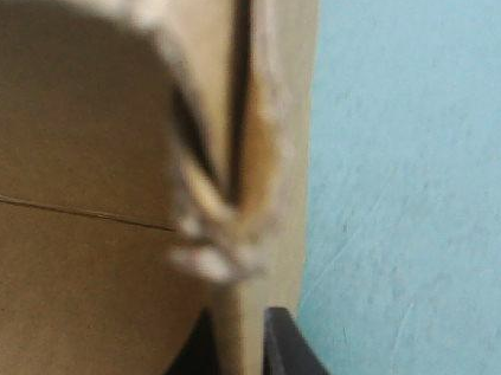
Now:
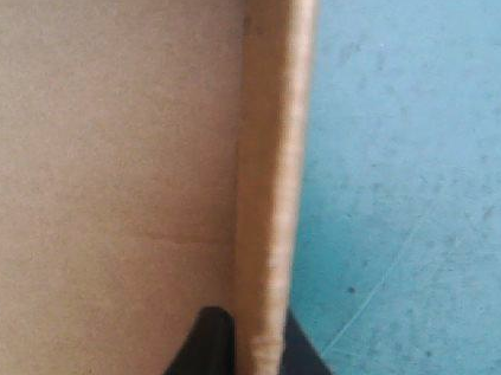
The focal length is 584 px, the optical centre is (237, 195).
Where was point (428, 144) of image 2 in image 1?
[388, 144]
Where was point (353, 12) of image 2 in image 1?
[344, 73]
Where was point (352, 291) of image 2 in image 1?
[345, 229]
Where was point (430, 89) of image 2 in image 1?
[389, 114]
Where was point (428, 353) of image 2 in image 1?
[394, 270]
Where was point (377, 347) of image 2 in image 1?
[361, 265]
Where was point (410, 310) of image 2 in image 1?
[381, 243]
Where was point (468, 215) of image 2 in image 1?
[414, 186]
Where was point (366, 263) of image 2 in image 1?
[353, 212]
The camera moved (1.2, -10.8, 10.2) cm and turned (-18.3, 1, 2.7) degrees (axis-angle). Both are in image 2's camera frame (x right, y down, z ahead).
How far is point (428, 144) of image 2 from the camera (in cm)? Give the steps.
In image 1: (388, 144)
Lens distortion: small
Without the rotation = (388, 144) rotated by (18.3, -1, -2.7) degrees = (382, -63)
Shift in y = -63 − 144 = -207 px
Pixels from centre = -63 − 195 = -258 px
Depth = (focal length × move down − pixels from centre × move ahead) / shift = (584 × (-10.8) − (-258) × 10.2) / (-207) = (-6307.2 − (-2631.6)) / (-207) = -3675.6 / (-207) = 17.8 cm
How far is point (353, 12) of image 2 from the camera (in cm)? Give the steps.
In image 1: (344, 73)
Lens distortion: small
Without the rotation = (344, 73) rotated by (18.3, -1, -2.7) degrees = (335, -148)
Shift in y = -148 − 12 = -160 px
Pixels from centre = -148 − 195 = -343 px
Depth = (focal length × move down − pixels from centre × move ahead) / shift = (584 × (-10.8) − (-343) × 10.2) / (-160) = (-6307.2 − (-3498.6)) / (-160) = -2808.6 / (-160) = 17.6 cm
